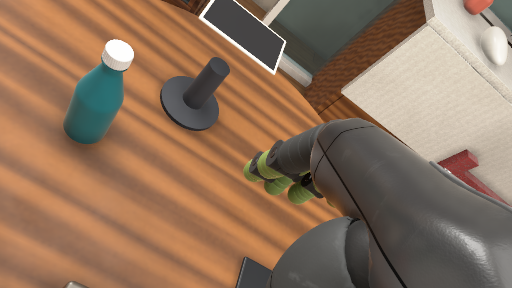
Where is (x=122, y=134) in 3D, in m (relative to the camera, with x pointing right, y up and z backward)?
(-0.198, 0.014, -0.526)

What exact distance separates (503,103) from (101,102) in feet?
5.160

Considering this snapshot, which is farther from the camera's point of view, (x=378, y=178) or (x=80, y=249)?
(x=80, y=249)

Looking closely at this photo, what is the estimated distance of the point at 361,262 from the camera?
0.297ft

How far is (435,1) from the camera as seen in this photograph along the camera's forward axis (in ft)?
4.507

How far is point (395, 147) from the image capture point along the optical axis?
0.369ft

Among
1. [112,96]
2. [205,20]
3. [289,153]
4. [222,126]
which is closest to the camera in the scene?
[289,153]

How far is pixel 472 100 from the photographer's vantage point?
1464 millimetres

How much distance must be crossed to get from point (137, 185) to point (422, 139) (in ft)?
4.963

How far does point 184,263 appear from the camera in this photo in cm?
48.9

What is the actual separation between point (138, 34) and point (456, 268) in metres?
0.659

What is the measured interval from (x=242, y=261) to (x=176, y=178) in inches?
6.37

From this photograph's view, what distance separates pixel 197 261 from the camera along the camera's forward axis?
501mm

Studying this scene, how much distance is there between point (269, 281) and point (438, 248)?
5.5 cm

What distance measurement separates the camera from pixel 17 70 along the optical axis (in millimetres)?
482

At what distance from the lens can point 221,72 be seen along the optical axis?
54.8cm

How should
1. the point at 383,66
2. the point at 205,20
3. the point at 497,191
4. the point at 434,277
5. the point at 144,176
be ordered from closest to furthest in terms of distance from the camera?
the point at 434,277 < the point at 205,20 < the point at 144,176 < the point at 383,66 < the point at 497,191

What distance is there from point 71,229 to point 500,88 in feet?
5.179

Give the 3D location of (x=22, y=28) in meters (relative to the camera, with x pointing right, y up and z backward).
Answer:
(-0.339, 0.168, -0.514)

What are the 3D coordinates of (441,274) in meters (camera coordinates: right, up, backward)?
(0.037, -0.026, -0.070)

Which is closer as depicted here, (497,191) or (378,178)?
(378,178)

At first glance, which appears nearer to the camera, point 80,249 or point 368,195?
point 368,195

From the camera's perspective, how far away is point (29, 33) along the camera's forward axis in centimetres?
51.7
